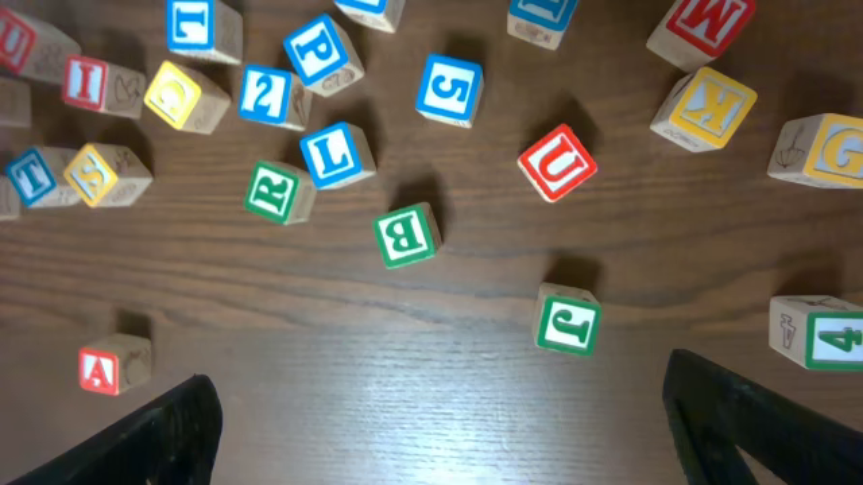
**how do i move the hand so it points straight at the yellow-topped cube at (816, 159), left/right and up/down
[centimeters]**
Right by 18.5 cm, then up by 2.0 cm.

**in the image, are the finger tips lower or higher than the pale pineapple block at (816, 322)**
Lower.

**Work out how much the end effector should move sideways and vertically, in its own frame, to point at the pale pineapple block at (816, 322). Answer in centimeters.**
Right by 19.3 cm, then down by 5.6 cm.

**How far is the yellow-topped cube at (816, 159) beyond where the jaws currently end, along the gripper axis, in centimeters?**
13.4 cm.

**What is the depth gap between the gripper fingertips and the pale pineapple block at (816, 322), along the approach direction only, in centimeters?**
10.9 cm.

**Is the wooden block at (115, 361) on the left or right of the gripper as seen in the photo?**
Left.

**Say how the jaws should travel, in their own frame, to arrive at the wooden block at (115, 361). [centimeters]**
Left by 20.9 cm, then down by 12.3 cm, then forward by 15.6 cm.

